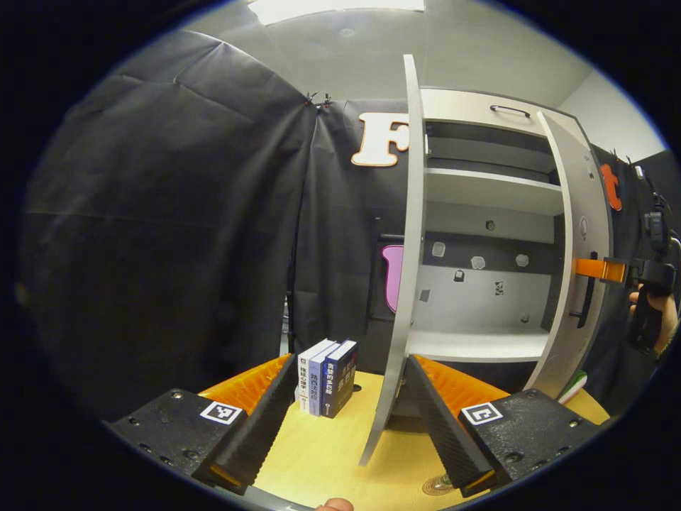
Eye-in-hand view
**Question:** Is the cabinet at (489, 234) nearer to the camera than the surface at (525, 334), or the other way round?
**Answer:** surface at (525, 334)

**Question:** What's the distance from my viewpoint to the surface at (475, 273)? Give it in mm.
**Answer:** 616

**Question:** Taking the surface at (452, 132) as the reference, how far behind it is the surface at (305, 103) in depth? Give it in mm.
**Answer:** 290

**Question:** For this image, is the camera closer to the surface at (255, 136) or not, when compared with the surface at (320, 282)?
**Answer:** Yes.

